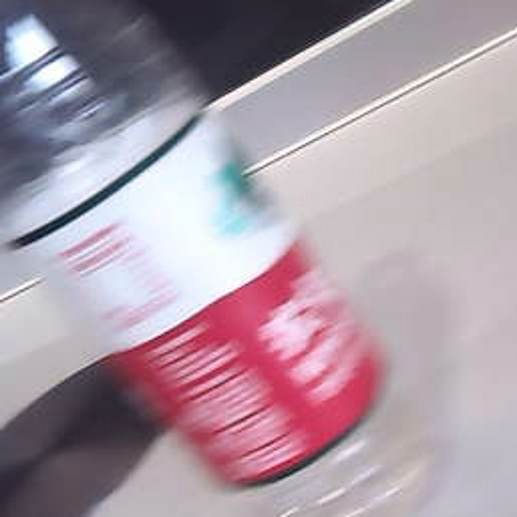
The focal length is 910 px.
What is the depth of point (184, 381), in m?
0.235
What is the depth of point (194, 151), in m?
0.222
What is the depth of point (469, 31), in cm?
58.4
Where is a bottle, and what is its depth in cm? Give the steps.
Location: (75, 143)
Opposite edges: (5, 239), (203, 91)
Size in pixels = √((203 − 5)² + (239 − 91)²) = 247 px
True size ≈ 6.2 cm
Distance from the camera = focal length × true size ÷ size in pixels = 910 × 6.2 ÷ 247 = 22.8 cm
